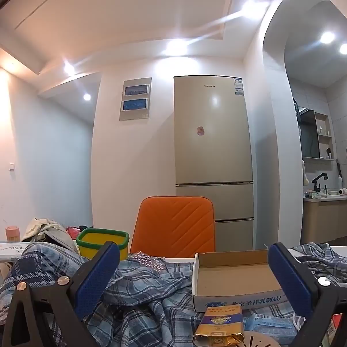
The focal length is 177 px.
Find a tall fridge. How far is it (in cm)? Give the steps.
Position in the image: (213, 161)
Endpoints: (175, 164), (251, 162)
Apparent size = √((251 - 175)² + (164 - 162)²) = 76 px
True size ≈ 51.4 cm
Distance = focal length × true size / apparent size = 177 × 51.4 / 76 = 119.7 cm
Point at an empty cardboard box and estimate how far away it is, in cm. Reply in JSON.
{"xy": [234, 276], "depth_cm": 37.7}
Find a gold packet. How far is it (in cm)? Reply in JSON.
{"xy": [219, 324], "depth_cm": 16.7}
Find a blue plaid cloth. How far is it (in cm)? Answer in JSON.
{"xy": [142, 302], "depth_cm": 23.5}
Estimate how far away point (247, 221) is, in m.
1.150
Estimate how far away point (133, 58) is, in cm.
156.3
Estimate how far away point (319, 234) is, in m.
1.241
